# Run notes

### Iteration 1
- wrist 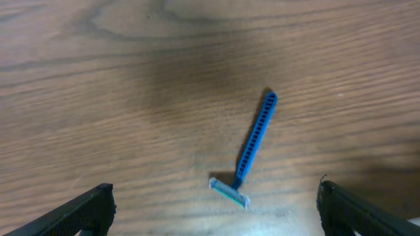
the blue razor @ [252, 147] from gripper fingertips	13.1 centimeters.

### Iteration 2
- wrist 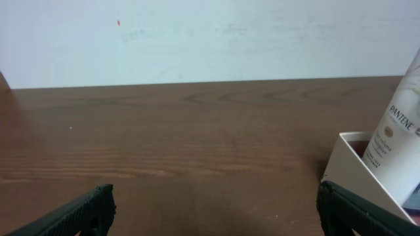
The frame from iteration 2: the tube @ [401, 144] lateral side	Right.
